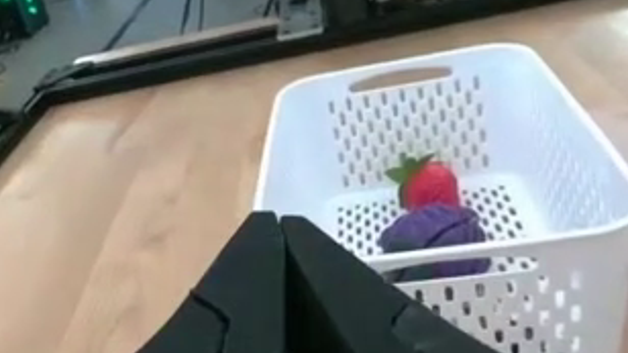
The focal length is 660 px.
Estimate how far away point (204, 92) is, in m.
0.665
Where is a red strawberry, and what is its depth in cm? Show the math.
Position in the image: (421, 176)
Edges: (399, 183), (456, 177)
Apparent span = sqrt((456 - 399)^2 + (183 - 177)^2) = 57 px
Actual span: about 3.1 cm
Distance = focal length * actual span / apparent span = 660 * 3.1 / 57 = 35.9 cm
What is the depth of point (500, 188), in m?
0.392
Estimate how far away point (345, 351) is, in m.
0.069
